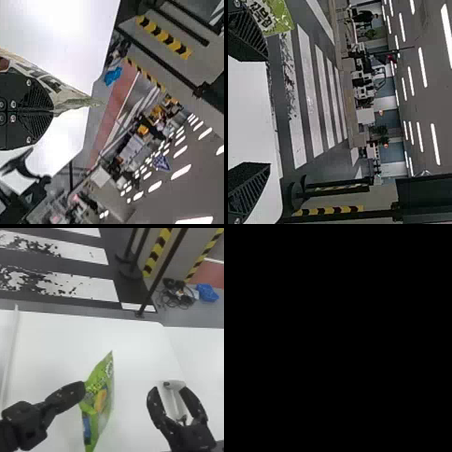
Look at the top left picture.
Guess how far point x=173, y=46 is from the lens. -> Roughly 2369 millimetres.
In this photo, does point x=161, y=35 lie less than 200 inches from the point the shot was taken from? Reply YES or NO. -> YES.
